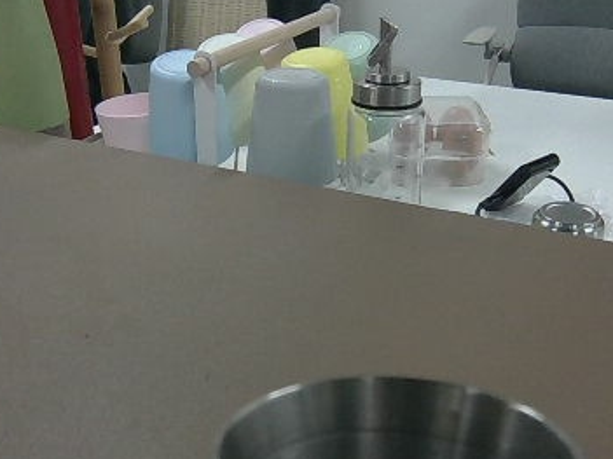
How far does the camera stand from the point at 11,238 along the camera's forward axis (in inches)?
19.93

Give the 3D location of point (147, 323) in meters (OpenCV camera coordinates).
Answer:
(-0.081, 0.048, 0.415)

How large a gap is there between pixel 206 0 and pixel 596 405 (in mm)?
2176

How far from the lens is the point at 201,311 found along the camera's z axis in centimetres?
42.5

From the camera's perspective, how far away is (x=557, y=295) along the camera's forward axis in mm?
438

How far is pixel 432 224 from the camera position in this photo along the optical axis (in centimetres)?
52.1

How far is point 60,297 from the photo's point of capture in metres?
0.44

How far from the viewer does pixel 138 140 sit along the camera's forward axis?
0.74m

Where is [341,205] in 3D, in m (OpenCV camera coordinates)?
(0.024, -0.016, 0.548)

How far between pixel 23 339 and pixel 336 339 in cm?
15.5

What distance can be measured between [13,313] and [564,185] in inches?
21.57

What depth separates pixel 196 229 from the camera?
515 mm

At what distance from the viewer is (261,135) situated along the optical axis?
0.63 metres

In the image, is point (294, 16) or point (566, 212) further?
point (294, 16)

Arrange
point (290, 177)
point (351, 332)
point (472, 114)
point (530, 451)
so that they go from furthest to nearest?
1. point (472, 114)
2. point (290, 177)
3. point (351, 332)
4. point (530, 451)

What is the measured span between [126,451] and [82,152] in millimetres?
366

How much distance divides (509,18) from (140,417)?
2.14 m

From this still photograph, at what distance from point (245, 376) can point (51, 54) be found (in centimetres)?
47.6

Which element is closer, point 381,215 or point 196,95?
point 381,215

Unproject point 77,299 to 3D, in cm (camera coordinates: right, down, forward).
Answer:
(-12.3, 3.8, 43.7)

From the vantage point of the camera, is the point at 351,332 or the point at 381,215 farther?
the point at 381,215

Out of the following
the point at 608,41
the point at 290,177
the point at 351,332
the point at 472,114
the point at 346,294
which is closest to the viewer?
the point at 351,332

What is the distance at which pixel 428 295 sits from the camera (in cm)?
43.9
